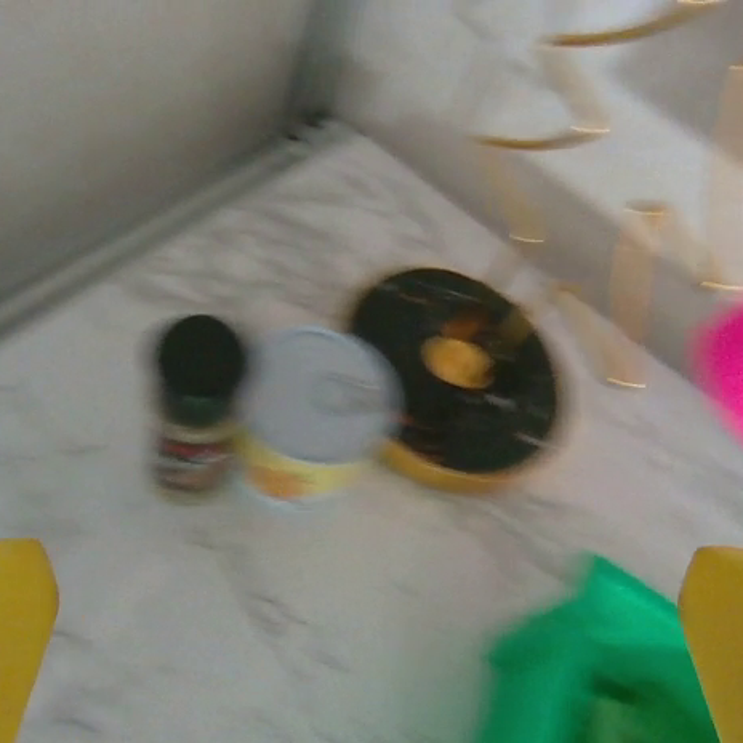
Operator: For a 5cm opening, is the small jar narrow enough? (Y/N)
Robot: Y
